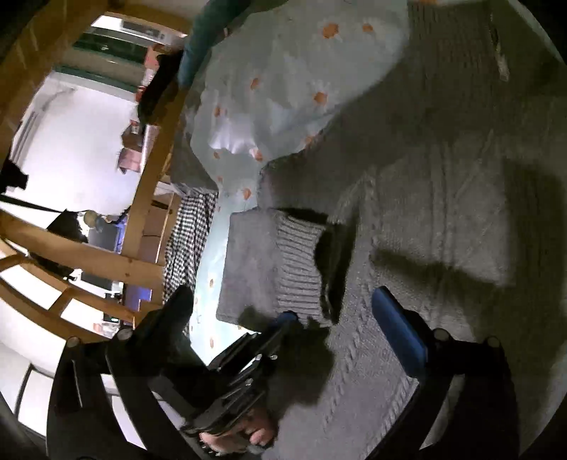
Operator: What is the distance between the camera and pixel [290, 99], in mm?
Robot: ~296 mm
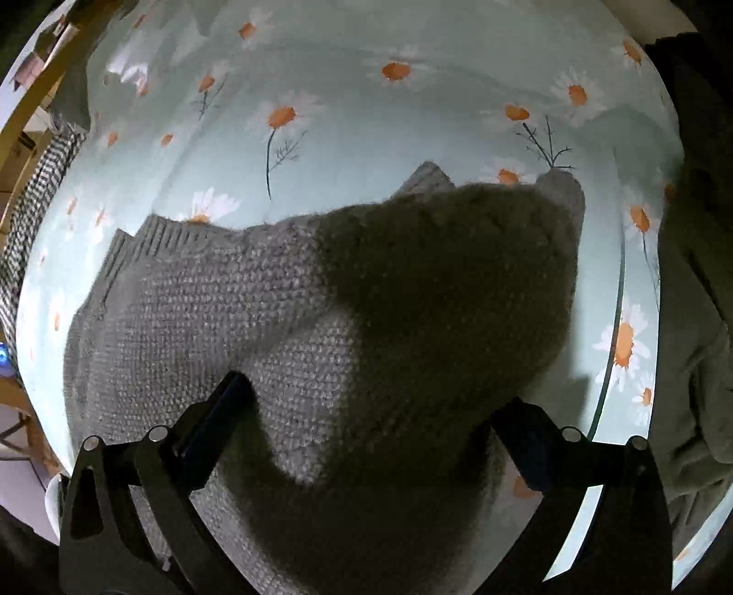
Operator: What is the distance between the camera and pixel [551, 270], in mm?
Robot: ~92 mm
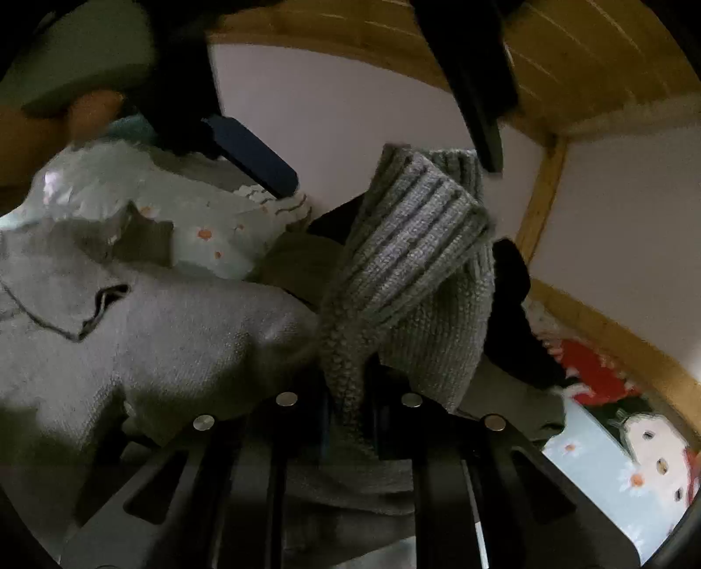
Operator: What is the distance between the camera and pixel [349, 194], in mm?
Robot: ~1052 mm
